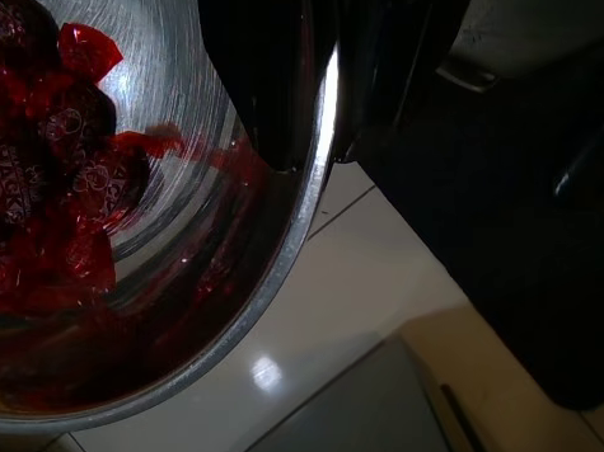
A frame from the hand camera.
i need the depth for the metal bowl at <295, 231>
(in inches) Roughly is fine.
about 4 in

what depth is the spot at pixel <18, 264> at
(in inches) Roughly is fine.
about 6 in

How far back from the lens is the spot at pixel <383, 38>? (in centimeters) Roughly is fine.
about 6 cm

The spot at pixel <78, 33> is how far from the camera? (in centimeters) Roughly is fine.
about 14 cm

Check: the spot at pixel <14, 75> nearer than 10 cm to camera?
no

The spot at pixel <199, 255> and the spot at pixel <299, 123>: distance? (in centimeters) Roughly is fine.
about 7 cm

